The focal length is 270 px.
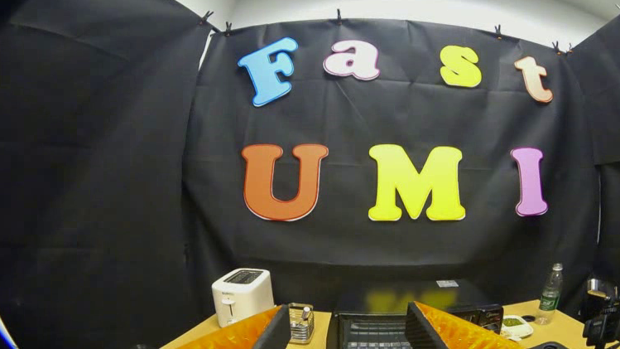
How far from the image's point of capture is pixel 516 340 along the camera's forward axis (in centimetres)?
35.1

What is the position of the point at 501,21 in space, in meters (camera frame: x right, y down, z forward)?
(0.932, -0.950, 0.885)

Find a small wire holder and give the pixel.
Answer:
(300, 322)

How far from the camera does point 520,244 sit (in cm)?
66.0

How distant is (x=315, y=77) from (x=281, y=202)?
561 millimetres

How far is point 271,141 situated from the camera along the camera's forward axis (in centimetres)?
93.3

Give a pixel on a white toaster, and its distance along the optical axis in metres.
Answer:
(242, 295), 0.550 metres

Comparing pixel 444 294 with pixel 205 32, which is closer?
pixel 444 294

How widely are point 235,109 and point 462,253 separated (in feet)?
3.273

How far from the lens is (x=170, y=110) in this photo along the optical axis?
84.1 centimetres

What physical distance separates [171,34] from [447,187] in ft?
3.998

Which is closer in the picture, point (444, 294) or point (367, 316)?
point (367, 316)

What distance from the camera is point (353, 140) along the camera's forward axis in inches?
35.15

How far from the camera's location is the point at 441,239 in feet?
2.410

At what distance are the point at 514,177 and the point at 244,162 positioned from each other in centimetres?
95.3

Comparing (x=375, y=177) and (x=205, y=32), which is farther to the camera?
(x=205, y=32)

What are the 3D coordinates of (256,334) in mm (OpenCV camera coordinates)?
(-29, 85, 103)

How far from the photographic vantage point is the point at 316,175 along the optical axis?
33.92 inches

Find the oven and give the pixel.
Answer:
[376, 333]

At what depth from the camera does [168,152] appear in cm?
83.1
